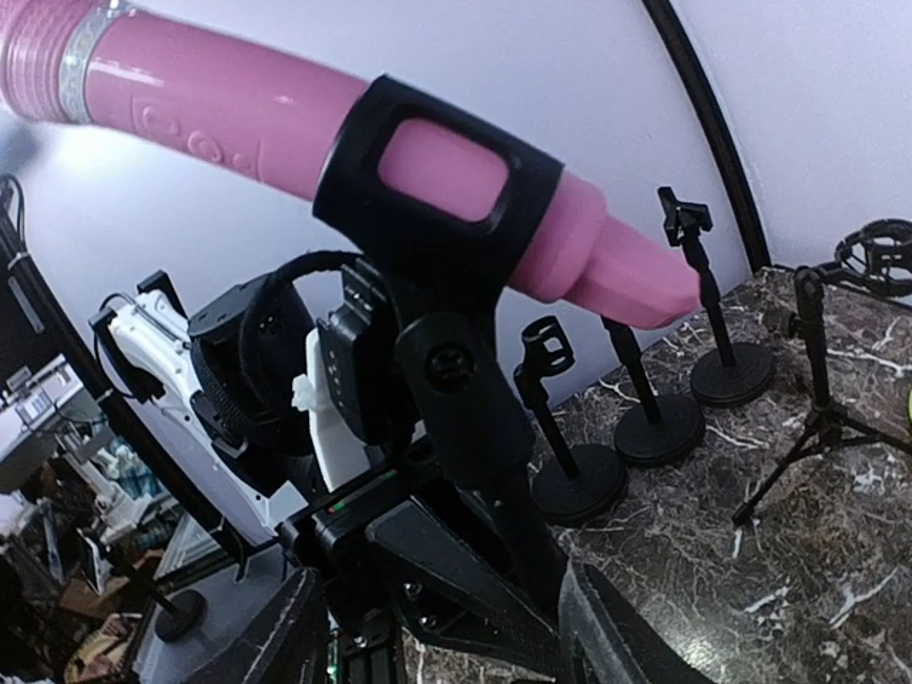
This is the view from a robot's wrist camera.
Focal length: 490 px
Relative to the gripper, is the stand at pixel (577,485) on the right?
yes
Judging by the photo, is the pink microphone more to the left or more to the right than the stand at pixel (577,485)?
left
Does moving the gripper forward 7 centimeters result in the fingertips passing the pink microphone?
yes
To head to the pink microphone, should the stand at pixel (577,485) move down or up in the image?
up
